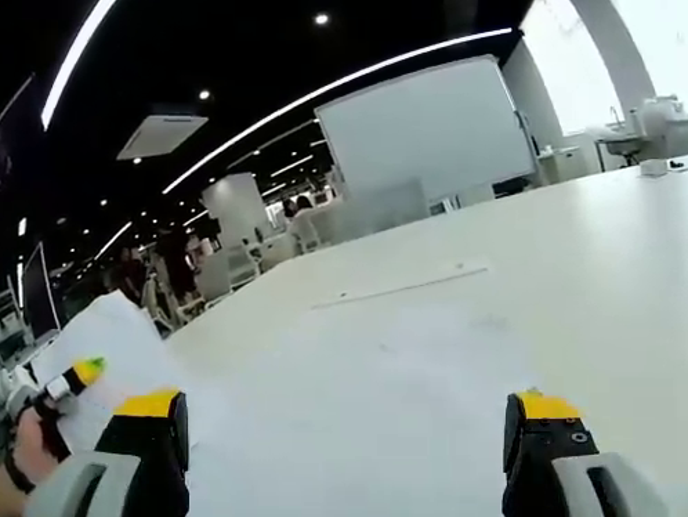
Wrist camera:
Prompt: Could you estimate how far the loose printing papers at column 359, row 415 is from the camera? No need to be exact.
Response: 0.20 meters.

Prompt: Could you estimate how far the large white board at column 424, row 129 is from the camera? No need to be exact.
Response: 1.19 meters.

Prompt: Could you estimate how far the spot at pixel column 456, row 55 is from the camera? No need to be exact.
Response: 3.85 meters.

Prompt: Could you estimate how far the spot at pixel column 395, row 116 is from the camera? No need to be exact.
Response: 1.19 meters.

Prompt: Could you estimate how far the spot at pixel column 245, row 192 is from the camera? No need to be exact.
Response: 4.98 meters.

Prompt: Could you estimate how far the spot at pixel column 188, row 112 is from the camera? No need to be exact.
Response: 2.79 meters.

